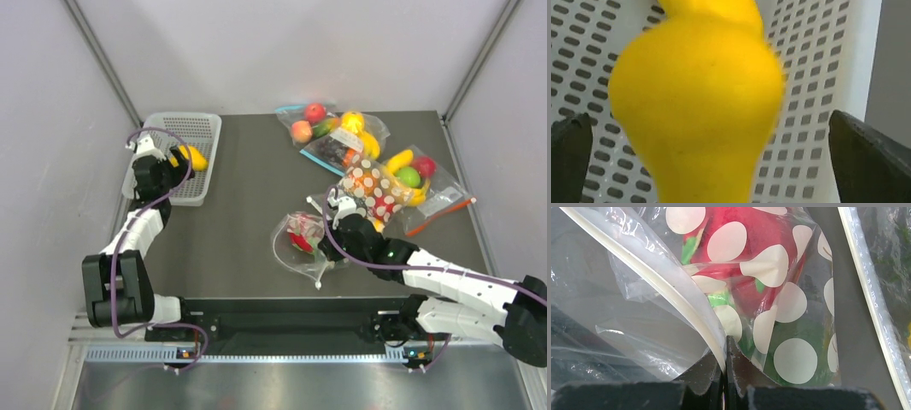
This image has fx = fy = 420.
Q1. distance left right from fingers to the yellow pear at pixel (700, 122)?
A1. Left: 0.4 cm.

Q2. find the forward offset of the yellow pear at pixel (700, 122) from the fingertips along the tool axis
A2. 3.0 cm.

